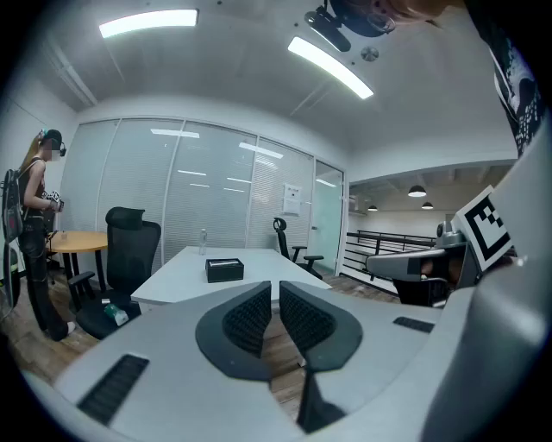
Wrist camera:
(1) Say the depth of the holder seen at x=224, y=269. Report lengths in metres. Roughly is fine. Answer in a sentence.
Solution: The z-distance from the camera to the holder seen at x=224, y=269 is 0.66 metres.
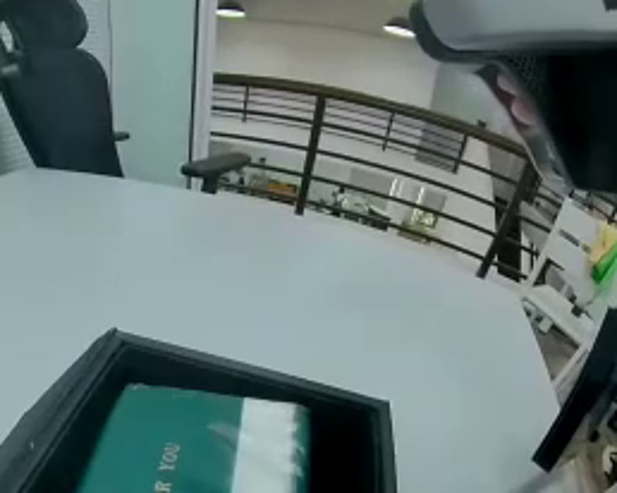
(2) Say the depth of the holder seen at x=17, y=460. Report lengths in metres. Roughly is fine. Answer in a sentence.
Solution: The z-distance from the camera to the holder seen at x=17, y=460 is 0.07 metres.
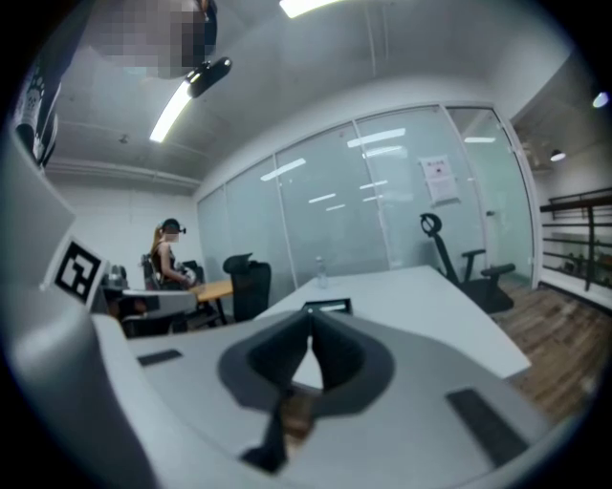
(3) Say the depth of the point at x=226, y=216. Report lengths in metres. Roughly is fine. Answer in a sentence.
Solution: The z-distance from the camera to the point at x=226, y=216 is 2.27 metres.
